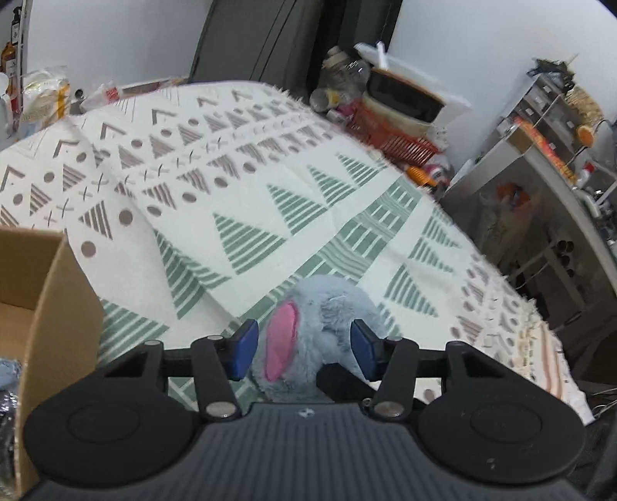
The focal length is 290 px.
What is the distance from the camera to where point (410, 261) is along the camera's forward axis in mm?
334

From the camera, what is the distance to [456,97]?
1.713 ft

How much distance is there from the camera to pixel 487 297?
1.217 ft

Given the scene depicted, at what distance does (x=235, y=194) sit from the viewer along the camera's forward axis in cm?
30.3

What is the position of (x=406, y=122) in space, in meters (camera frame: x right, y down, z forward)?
(0.181, -0.242, 0.454)

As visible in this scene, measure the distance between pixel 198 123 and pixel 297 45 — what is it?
36.6 cm

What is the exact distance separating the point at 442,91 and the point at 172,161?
607mm

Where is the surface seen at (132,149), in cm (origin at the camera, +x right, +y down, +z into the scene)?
(-21.2, -13.1, 28.7)

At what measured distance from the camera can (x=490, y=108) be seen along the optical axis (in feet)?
2.114

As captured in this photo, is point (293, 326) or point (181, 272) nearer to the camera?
point (293, 326)

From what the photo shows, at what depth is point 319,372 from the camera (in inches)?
5.69

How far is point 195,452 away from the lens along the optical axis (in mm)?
44

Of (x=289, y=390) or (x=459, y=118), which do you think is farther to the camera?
(x=459, y=118)

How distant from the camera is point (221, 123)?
0.372 metres

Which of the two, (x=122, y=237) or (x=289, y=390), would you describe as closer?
(x=289, y=390)

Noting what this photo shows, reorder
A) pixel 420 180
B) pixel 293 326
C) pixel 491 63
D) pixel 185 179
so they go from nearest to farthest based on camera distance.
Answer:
pixel 293 326 → pixel 185 179 → pixel 420 180 → pixel 491 63

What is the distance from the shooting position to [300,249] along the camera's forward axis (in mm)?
290

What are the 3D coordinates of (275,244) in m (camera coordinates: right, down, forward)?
(-0.030, -0.012, 0.282)

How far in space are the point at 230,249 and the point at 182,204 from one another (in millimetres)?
74

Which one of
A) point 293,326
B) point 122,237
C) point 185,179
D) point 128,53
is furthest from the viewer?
point 128,53

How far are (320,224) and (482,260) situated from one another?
30.4 cm

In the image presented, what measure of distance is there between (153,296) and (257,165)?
21.3 cm

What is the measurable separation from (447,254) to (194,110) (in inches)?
16.92
